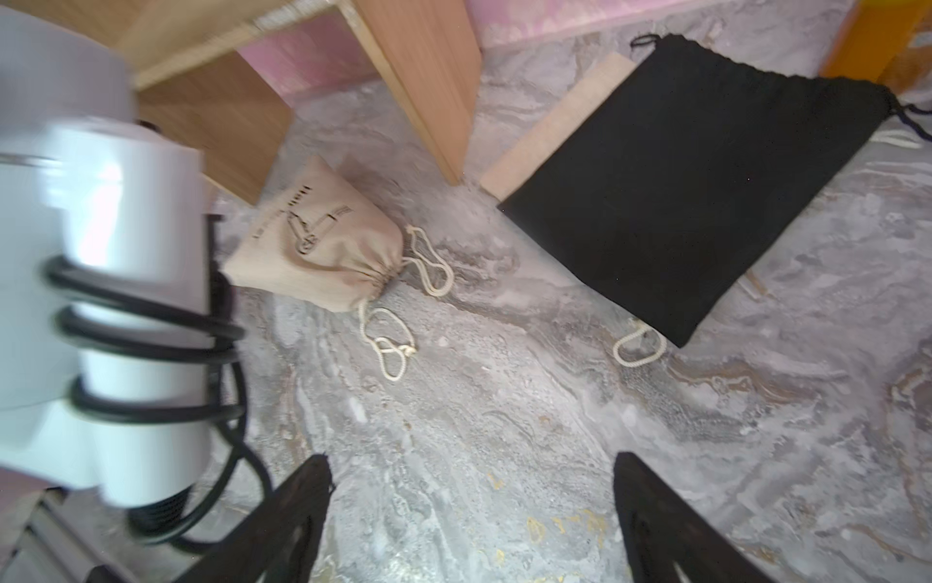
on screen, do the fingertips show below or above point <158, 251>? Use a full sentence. In the picture, the fingertips are below point <158, 251>.
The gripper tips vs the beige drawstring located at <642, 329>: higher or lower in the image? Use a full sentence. The gripper tips are lower in the image.
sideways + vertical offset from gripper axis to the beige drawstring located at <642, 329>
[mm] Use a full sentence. The in-plane displacement from the gripper axis to the beige drawstring located at <642, 329> amounts to 142 millimeters to the right and 61 millimeters down.
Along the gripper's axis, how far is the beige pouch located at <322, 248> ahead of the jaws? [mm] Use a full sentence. For the fingertips to be even with the beige pouch located at <322, 248>, the arm must advance 266 millimeters.
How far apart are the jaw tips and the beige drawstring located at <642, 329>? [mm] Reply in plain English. Straight-line range from the fingertips to the beige drawstring located at <642, 329>: 224 millimeters.
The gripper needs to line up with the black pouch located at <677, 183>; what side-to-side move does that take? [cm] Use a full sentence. To line the gripper up with the black pouch located at <677, 183>, it needs to move 18.1 centimeters to the right.
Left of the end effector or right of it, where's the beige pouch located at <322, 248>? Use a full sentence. For alignment with the beige pouch located at <322, 248>, the direction of travel is left.
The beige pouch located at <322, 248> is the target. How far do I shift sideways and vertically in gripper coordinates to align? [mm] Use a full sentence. The in-plane displacement from the gripper axis to the beige pouch located at <322, 248> amounts to 157 millimeters to the left and 34 millimeters down.
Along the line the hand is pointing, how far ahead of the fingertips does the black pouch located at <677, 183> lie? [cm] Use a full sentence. In the pointing direction, the distance still to close between the jaws and the black pouch located at <677, 183> is 23.0 centimeters.
